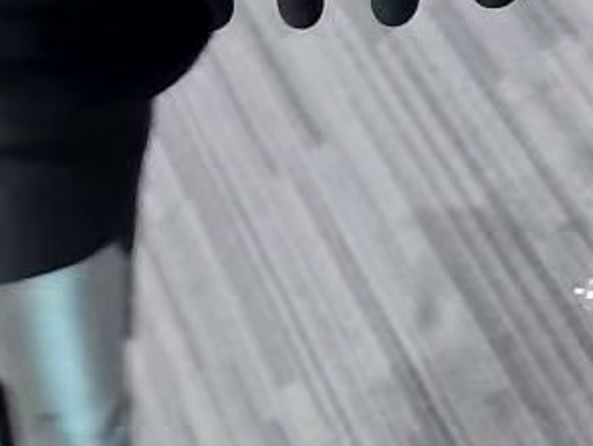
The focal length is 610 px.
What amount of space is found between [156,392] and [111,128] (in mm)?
831

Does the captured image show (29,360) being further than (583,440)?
No

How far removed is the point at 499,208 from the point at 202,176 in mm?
384

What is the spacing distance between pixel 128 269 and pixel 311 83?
2.050ft

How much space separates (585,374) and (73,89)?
616mm

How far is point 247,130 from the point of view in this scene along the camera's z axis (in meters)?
0.77

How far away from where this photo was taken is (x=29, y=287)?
0.371ft

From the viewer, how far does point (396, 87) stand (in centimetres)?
66.9

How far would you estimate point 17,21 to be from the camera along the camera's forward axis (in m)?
0.05

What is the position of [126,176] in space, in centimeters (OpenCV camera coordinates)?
(-3.0, -0.8, 10.8)

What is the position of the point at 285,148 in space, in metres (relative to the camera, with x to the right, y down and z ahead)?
(-0.013, -0.092, 0.744)

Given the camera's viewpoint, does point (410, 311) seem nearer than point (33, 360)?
No

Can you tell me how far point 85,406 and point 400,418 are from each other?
578mm

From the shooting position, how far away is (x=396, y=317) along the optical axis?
67.5 centimetres

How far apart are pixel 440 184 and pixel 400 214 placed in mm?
55

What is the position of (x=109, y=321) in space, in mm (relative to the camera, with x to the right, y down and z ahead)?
(-39, 20, 131)

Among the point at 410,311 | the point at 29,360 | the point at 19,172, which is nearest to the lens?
the point at 19,172

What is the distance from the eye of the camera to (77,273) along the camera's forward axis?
11.5 cm

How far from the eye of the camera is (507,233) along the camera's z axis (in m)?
0.61

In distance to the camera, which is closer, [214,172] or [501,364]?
[501,364]

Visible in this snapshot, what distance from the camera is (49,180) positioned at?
0.316 feet

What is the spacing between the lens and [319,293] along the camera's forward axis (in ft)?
2.38

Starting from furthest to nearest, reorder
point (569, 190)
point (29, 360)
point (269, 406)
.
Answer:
point (269, 406) > point (569, 190) > point (29, 360)
